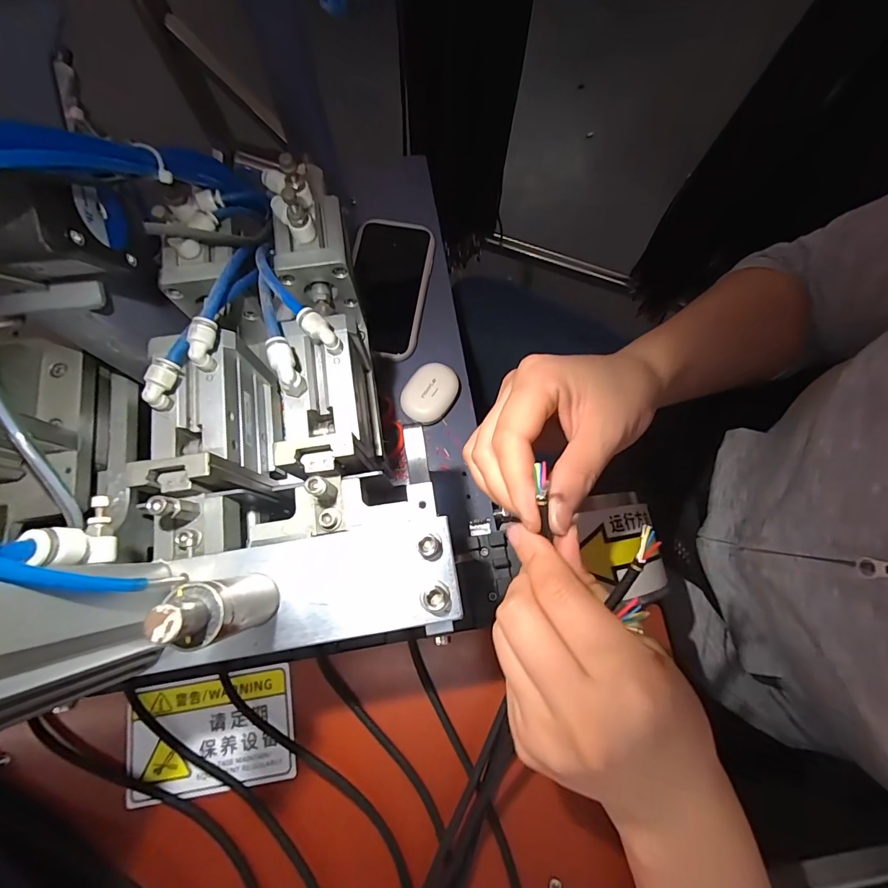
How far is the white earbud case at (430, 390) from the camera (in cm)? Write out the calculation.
Endpoints: (449, 367), (409, 419)
Physical span: about 6.2 cm
Span in pixels = sqrt((449 - 409)^2 + (419 - 367)^2) = 66 px
Focal length: about 420 px
Depth = focal length * physical span / span in pixels = 420 * 6.2 / 66 = 39.5 cm
